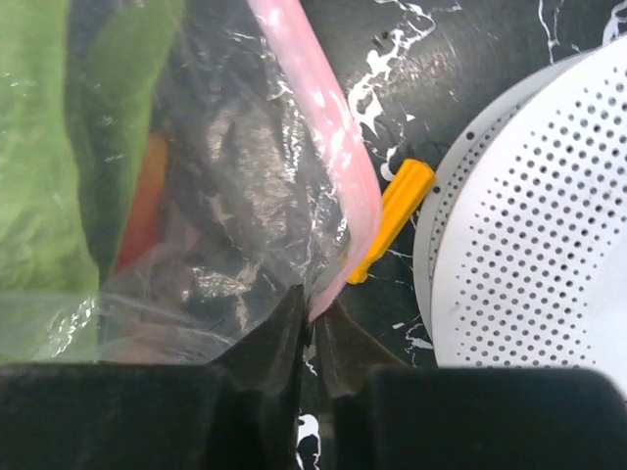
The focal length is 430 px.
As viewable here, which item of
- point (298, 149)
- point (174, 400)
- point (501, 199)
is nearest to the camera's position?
point (174, 400)

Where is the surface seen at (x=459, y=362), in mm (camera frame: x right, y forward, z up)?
(56, 161, -49)

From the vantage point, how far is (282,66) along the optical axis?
0.652ft

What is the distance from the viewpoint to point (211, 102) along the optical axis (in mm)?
207

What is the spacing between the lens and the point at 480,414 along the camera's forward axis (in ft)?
0.10

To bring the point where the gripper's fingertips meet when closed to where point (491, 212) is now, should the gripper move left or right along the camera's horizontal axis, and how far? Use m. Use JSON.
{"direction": "right", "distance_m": 0.064}

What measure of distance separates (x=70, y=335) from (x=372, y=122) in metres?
0.18

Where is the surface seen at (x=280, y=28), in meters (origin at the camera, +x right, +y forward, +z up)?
(-0.015, 0.197, 0.096)

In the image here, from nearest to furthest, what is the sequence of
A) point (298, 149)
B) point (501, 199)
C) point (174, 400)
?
point (174, 400) < point (501, 199) < point (298, 149)

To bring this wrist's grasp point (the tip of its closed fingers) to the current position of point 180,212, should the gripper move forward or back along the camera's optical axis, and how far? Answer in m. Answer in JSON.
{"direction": "forward", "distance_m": 0.067}

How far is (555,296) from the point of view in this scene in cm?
15.2

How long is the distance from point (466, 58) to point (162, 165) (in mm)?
157

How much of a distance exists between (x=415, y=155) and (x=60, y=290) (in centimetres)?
19.0

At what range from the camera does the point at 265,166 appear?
0.672 feet

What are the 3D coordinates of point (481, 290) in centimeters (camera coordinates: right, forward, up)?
(6.1, 15.5, -2.0)

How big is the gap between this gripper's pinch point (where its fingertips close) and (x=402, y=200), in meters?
0.08

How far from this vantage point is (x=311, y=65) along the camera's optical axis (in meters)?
0.20

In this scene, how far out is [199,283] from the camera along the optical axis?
0.21 meters

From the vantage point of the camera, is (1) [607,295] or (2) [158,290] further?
(2) [158,290]

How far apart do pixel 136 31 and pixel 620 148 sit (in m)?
0.21

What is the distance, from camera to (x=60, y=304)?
21.0cm

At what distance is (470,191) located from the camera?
0.485 feet

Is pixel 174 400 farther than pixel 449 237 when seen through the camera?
No

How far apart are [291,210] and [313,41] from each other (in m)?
0.08

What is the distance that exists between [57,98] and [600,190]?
23.9 centimetres

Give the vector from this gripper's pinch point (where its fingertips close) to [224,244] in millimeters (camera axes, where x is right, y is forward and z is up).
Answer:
(-43, 64, 16)
